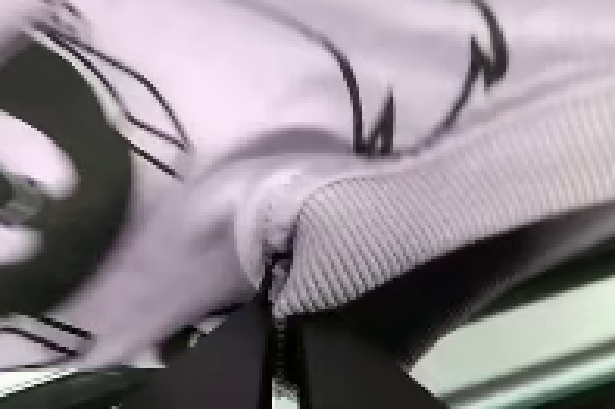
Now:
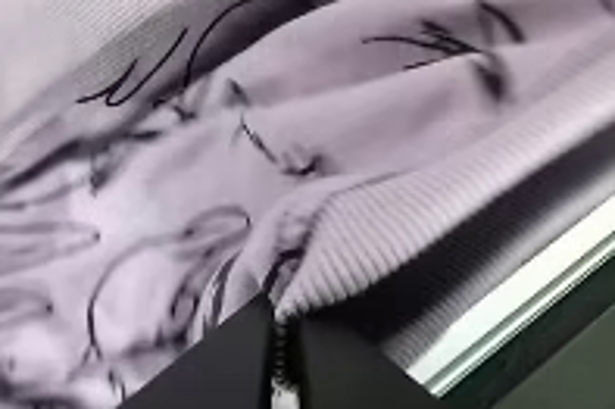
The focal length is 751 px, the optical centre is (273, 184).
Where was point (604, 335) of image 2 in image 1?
out of view
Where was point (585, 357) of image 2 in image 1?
out of view
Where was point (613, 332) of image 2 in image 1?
out of view
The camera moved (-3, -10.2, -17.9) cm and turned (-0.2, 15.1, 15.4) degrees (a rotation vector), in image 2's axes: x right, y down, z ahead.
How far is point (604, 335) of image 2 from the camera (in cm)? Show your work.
In image 1: out of view, so can't triangulate
Depth by eye ≈ 49.8 cm
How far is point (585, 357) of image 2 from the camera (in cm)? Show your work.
In image 1: out of view, so can't triangulate
Depth by eye ≈ 49.1 cm
